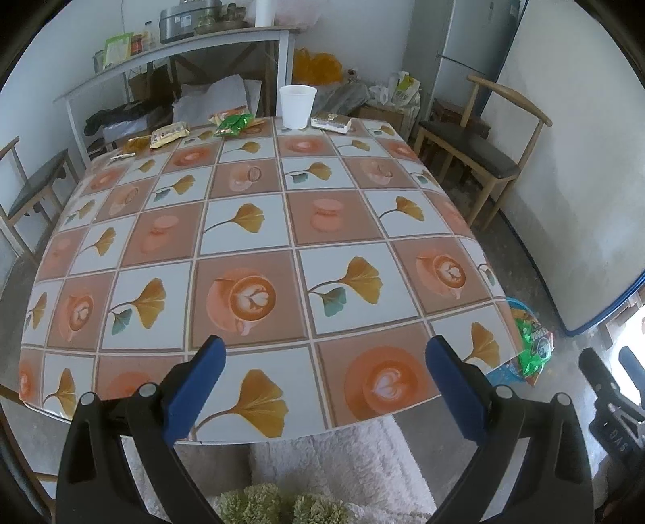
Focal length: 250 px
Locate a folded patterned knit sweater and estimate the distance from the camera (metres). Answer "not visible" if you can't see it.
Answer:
not visible
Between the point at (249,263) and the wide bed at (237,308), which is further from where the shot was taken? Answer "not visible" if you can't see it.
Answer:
not visible
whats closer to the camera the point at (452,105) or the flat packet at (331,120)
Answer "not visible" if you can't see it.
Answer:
flat packet at (331,120)
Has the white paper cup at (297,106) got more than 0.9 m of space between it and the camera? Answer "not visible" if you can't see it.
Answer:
No
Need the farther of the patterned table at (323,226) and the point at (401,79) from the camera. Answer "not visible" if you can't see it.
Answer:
point at (401,79)
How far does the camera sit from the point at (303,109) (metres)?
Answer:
0.406
